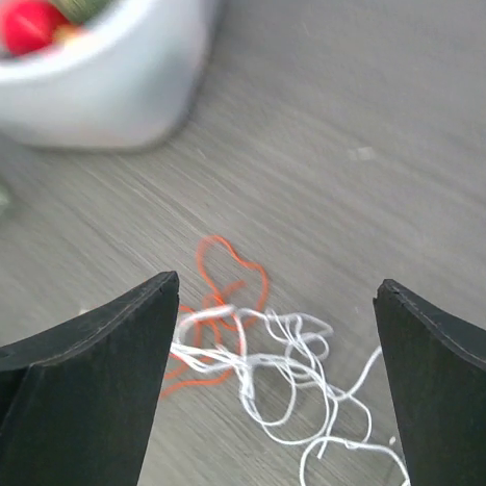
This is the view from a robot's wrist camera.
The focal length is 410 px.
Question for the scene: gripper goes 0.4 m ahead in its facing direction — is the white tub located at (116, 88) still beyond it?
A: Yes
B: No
B

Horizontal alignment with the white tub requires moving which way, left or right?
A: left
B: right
A

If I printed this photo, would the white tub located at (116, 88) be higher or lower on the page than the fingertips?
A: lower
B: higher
B

